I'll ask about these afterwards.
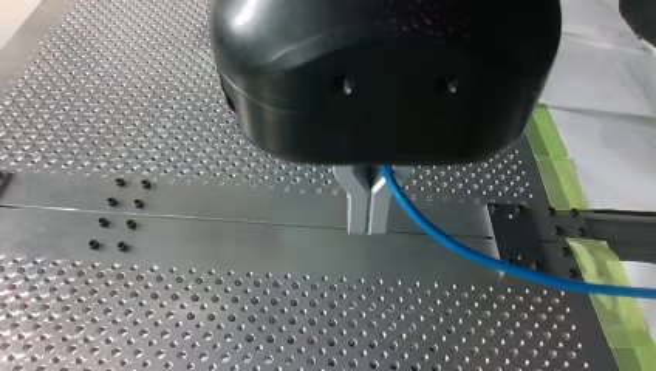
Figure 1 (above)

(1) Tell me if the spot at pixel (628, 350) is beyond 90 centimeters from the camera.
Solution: no
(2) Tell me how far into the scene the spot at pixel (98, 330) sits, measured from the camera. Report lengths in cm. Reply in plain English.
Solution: Roughly 45 centimeters.
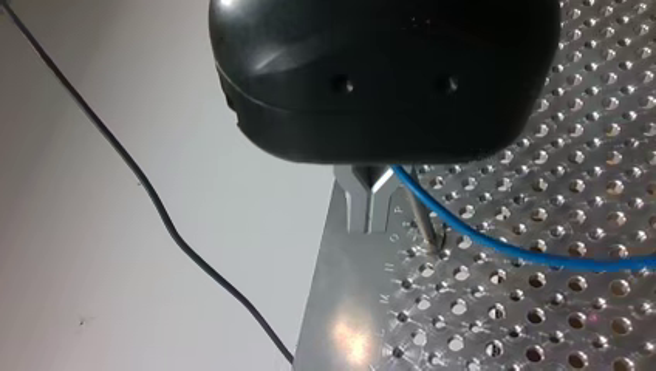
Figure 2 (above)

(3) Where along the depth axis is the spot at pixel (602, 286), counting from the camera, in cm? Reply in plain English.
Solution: Approximately 25 centimeters.
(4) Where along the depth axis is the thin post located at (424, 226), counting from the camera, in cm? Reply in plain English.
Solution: I'd estimate 26 centimeters.
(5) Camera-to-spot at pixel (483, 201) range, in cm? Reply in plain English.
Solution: 29 centimeters or so.
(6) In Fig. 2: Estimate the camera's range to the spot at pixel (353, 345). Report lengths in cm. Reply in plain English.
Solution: 28 centimeters, roughly.
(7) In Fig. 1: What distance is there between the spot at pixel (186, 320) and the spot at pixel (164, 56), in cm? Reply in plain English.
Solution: It's about 45 centimeters.
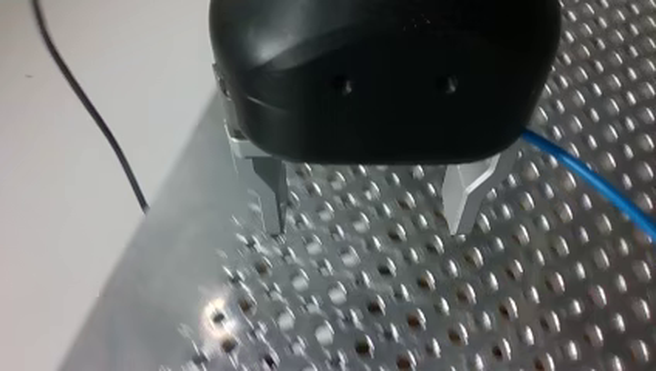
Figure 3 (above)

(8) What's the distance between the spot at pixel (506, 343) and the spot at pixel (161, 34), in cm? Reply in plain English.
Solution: Around 29 centimeters.
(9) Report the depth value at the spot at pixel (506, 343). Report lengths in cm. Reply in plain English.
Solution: Its depth is about 22 centimeters.
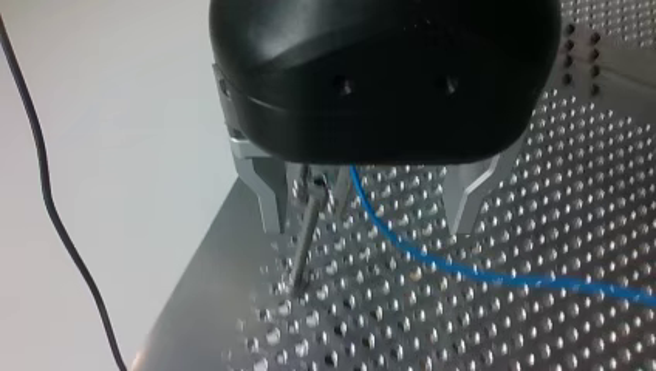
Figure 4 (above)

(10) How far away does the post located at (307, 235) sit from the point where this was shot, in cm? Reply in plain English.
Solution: About 27 centimeters.
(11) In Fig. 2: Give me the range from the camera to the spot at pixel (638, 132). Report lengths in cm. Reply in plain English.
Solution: Maybe 28 centimeters.
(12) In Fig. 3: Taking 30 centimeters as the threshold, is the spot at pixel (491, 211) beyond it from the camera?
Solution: no
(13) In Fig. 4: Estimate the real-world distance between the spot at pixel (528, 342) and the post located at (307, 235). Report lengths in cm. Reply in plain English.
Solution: I'd say 19 centimeters.
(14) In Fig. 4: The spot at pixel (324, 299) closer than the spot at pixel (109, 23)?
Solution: yes
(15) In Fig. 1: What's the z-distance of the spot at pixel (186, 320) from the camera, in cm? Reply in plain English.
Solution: It's about 46 centimeters away.
